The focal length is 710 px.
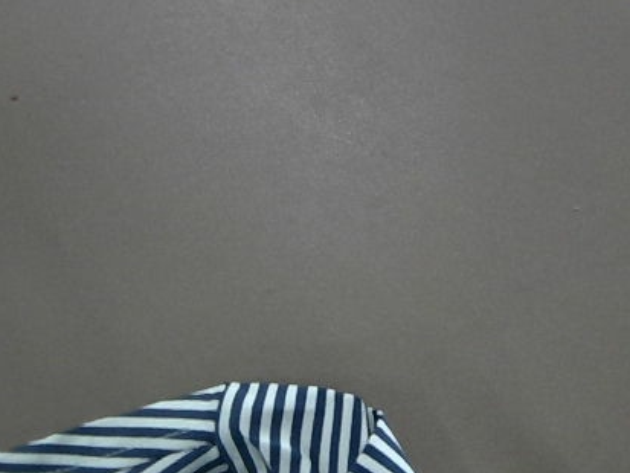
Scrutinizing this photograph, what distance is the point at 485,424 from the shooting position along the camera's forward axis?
22.2cm

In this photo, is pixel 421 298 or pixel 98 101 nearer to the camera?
pixel 421 298

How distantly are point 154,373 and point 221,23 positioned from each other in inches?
5.31

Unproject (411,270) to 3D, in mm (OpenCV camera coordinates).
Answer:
(32, 11, 238)

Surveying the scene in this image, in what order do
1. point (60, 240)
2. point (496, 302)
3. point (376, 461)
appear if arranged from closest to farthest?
point (376, 461) < point (496, 302) < point (60, 240)

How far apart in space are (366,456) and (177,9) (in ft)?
0.600

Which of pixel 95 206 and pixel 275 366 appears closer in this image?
pixel 275 366

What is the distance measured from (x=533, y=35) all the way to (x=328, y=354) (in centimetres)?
13.8

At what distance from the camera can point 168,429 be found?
22.6cm

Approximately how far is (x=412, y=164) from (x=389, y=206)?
0.059 ft

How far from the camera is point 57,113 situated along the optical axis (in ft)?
0.885

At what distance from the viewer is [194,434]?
8.82 inches

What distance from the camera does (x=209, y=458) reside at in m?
0.222

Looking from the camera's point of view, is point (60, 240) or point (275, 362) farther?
point (60, 240)

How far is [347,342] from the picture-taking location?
233 mm

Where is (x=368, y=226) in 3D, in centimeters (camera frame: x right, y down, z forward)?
(1.8, -0.3, 24.4)

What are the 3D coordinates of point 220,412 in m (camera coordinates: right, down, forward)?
(-0.030, 0.055, 0.224)

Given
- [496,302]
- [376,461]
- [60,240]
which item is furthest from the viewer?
[60,240]

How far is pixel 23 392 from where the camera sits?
0.239 meters

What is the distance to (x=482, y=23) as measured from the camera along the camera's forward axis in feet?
0.856

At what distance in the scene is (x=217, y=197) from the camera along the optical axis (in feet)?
0.829

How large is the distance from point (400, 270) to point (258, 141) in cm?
7.1

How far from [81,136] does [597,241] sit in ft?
0.620
